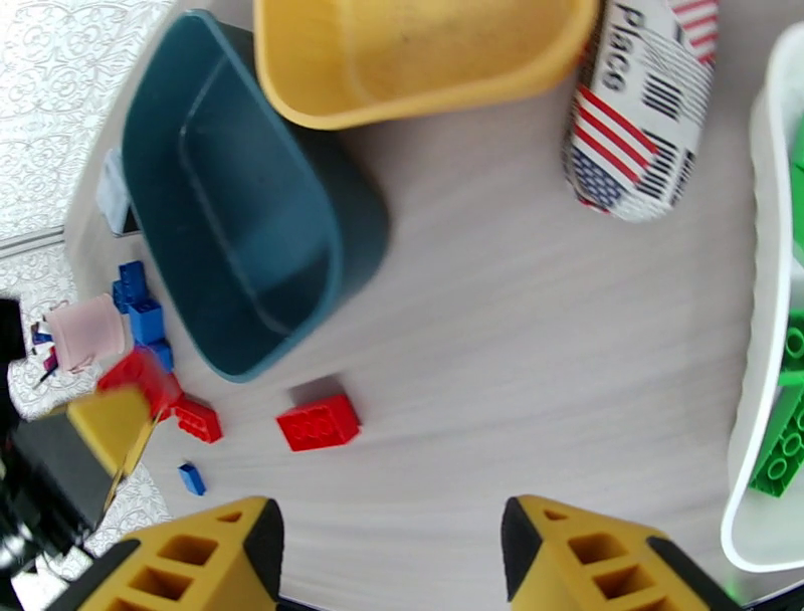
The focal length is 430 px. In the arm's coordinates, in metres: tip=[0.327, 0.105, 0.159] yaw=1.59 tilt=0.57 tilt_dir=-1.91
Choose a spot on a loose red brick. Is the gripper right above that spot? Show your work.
Loose red brick: pixel (319, 420)
Spot straight below the gripper: (550, 334)
Error right in the picture ≈ -0.146 m
Error up in the picture ≈ -0.083 m
Picture right, in the arm's axes = (cos(yaw), sin(yaw)) = (cos(1.59), sin(1.59)) = (-0.019, 1.000)
Picture up, in the arm's axes = (-sin(yaw), cos(yaw)) = (-1.000, -0.019)
Move = error right * picture right + error up * picture up = -0.146 * (-0.019, 1.000) + (-0.083) * (-1.000, -0.019) = (0.086, -0.144) m
Goal = tip + move = (0.327, 0.105) + (0.086, -0.144) = (0.413, -0.039) m
Distance to move = sqrt(0.086^2 + (-0.144)^2) = 0.168 m
Lined up (within 0.02 m)? 0.168 >= 0.02, so no
